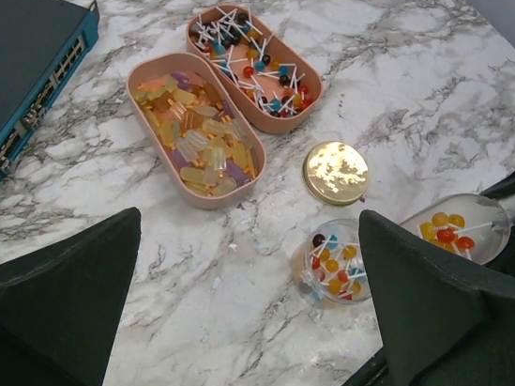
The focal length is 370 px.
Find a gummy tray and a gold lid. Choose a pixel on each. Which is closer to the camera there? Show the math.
Gummy tray: at (208, 204), depth ~ 38.9 cm
Gold lid: at (336, 173), depth ~ 45.3 cm
Depths: 38.9 < 45.3
Closer to the camera: gummy tray
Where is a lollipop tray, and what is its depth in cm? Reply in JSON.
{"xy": [286, 128], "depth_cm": 45.4}
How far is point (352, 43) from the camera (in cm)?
56.9
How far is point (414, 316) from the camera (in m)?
0.095
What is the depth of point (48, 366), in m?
0.086
